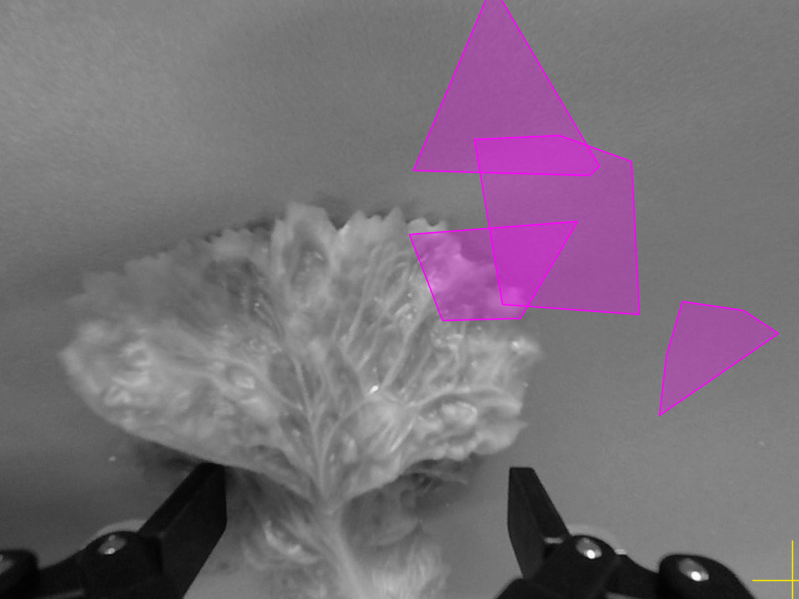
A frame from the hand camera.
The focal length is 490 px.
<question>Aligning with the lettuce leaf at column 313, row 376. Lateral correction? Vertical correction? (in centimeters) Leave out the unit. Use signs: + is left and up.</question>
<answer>[1.1, 4.6]</answer>
